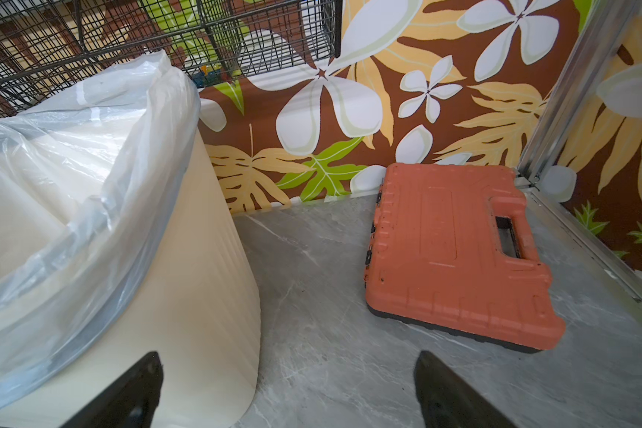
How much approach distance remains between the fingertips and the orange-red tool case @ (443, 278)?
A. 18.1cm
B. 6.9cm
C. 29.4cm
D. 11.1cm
A. 18.1cm
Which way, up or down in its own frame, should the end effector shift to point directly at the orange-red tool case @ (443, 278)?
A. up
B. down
B. down
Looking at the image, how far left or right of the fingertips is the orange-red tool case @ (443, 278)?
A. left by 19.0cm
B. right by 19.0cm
B. right by 19.0cm
